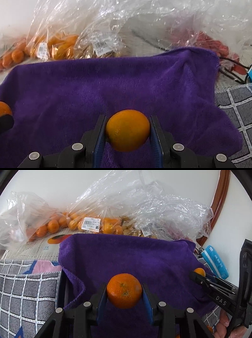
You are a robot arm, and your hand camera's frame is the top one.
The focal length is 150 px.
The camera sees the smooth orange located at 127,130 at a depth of 9.5 cm.
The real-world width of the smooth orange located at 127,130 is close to 3.2 cm.
